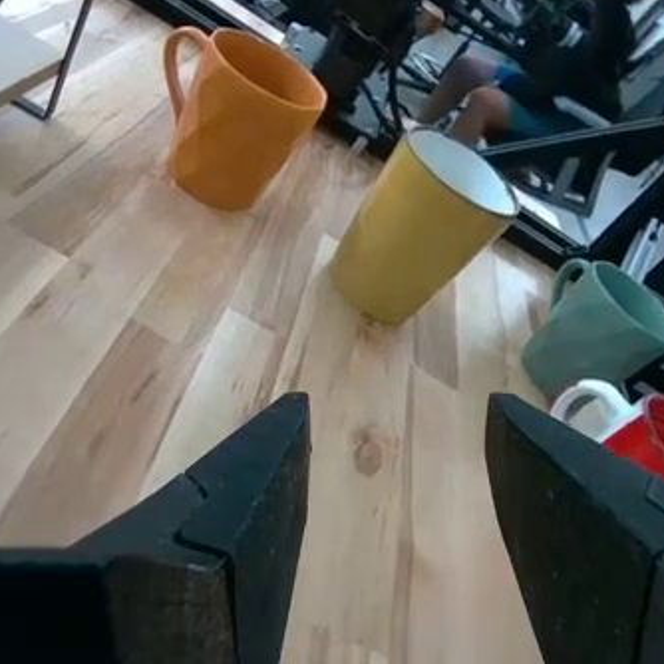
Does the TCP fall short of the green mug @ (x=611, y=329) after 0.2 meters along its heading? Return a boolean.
True
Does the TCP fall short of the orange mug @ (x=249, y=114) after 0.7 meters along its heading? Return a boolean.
False
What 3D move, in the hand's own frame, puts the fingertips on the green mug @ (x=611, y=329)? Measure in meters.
The fingertips will meet the green mug @ (x=611, y=329) after a gripper-frame move of 0.188 meters right, 0.123 meters down and 0.358 meters forward.
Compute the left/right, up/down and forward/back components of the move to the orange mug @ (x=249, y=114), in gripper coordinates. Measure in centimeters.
Go 7.5 centimeters left, 3.4 centimeters up and 33.4 centimeters forward.
